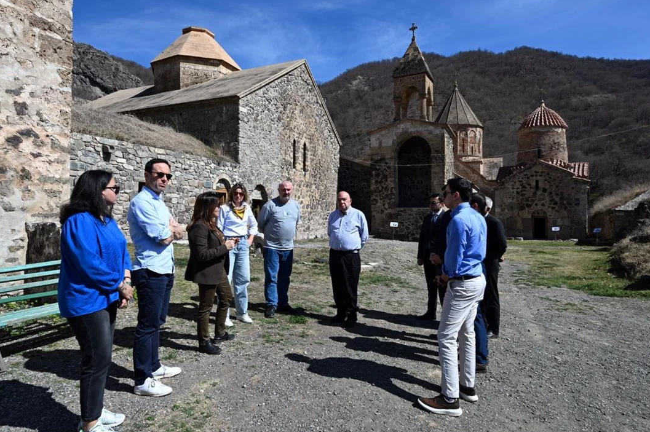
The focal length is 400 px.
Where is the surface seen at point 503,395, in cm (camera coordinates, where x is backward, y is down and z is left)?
(-321, 141, -140)

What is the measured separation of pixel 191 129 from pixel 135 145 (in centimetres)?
449

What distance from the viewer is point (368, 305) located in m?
6.11

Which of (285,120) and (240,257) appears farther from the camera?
(285,120)

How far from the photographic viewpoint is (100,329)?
91.5 inches

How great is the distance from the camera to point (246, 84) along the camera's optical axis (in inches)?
594

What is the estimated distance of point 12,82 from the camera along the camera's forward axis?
15.2ft

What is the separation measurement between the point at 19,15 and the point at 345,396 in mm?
5532

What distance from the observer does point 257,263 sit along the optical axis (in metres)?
9.19

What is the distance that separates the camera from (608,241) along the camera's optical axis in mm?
18099

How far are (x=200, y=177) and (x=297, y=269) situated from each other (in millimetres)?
5489

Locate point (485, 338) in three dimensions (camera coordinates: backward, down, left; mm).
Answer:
(-3660, 1101, -1436)

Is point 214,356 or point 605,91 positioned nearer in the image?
point 214,356

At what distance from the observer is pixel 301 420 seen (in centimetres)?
273

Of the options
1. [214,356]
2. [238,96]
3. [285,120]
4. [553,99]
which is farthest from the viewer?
[553,99]

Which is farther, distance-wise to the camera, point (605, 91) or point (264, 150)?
point (605, 91)

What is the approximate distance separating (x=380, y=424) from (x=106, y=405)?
1.88 metres

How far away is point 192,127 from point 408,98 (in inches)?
599

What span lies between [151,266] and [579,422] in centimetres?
322

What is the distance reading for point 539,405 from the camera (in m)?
3.06

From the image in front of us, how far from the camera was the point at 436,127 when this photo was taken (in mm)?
21610

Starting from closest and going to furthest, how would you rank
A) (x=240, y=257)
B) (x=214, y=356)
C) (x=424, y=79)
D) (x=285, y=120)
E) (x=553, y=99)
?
1. (x=214, y=356)
2. (x=240, y=257)
3. (x=285, y=120)
4. (x=424, y=79)
5. (x=553, y=99)

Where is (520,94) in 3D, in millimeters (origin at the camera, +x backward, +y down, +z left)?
(-62686, -18642, -30017)
